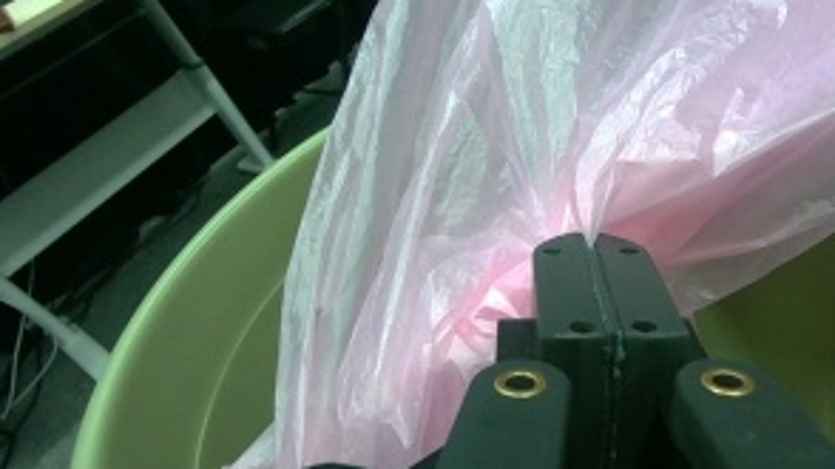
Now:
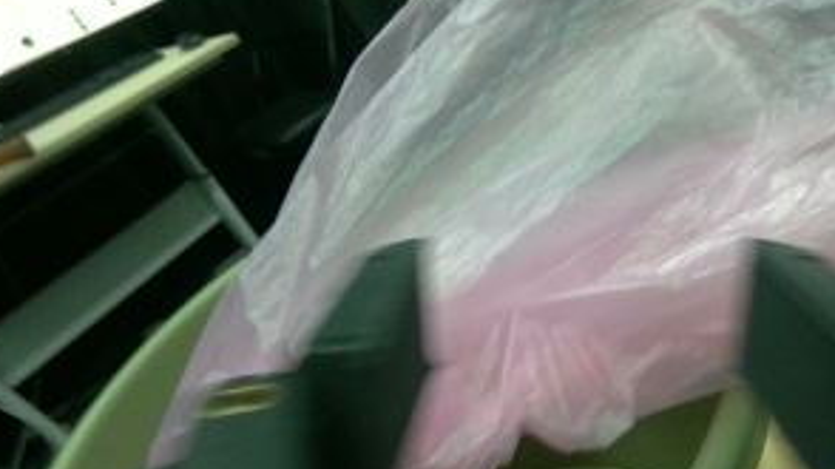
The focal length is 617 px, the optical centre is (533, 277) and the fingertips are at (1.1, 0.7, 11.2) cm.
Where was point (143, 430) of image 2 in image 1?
[189, 340]
